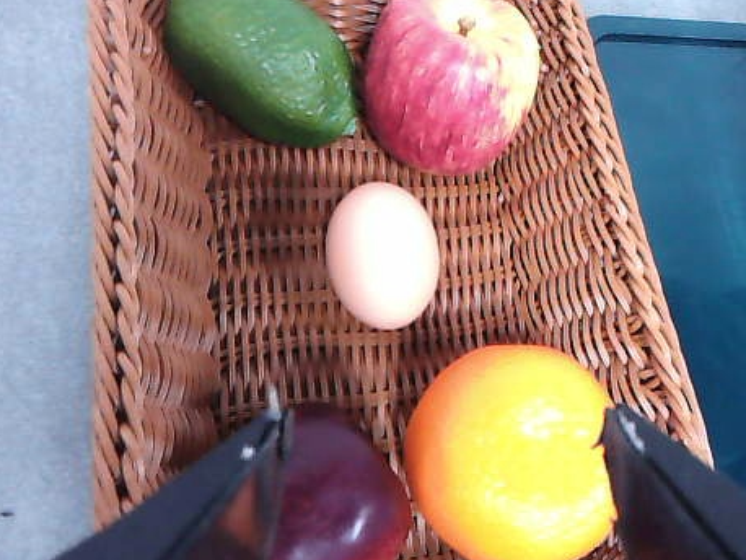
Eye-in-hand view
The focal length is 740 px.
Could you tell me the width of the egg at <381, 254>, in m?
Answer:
Probably around 0.043 m.
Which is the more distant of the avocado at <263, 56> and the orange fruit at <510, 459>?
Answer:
Farther: the avocado
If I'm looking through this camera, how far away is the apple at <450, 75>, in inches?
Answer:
10.9 in.
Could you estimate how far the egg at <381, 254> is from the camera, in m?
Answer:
Estimated at 0.273 m.
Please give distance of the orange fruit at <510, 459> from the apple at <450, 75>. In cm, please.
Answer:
Just about 13.9 cm.
